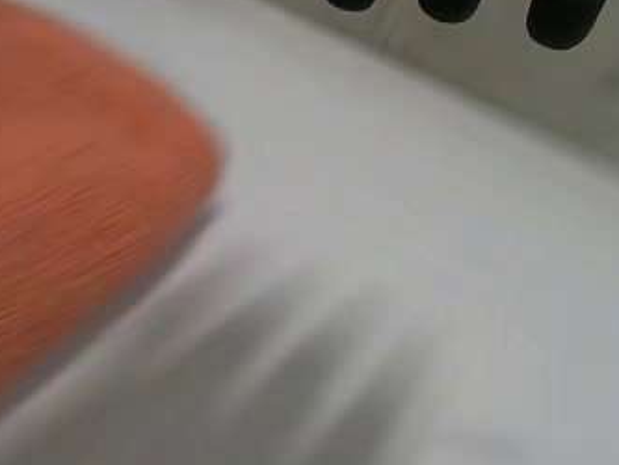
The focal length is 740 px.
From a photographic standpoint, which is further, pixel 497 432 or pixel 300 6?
pixel 300 6

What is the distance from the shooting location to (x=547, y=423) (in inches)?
10.90

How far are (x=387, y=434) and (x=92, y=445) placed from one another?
0.096m

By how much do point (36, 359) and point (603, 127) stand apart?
1.998ft

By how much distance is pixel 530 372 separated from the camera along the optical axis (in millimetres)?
304

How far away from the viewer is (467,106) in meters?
0.718

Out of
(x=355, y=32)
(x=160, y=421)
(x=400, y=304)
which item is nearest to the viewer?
(x=160, y=421)

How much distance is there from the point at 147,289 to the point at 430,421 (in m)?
0.105

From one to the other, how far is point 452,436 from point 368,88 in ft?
1.351

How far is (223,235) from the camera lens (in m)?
0.297

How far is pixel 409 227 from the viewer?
15.16 inches

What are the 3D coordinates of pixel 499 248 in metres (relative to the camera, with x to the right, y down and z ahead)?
(0.100, 0.009, 0.408)

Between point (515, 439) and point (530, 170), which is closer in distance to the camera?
point (515, 439)

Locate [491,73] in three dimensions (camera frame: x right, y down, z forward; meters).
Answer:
(0.167, -0.147, 0.713)

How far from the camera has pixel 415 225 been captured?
38.7cm

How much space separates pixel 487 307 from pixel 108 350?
18.9 cm

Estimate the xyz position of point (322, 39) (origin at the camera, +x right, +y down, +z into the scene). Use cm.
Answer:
(1.1, -18.4, 72.1)

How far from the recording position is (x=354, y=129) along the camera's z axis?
0.493m

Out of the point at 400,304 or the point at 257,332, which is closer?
the point at 257,332

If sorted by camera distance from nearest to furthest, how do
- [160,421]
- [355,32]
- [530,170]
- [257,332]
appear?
[160,421] < [257,332] < [530,170] < [355,32]

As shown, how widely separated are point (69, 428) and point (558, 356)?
222mm

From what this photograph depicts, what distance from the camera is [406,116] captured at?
0.579m

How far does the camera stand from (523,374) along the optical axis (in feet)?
0.989
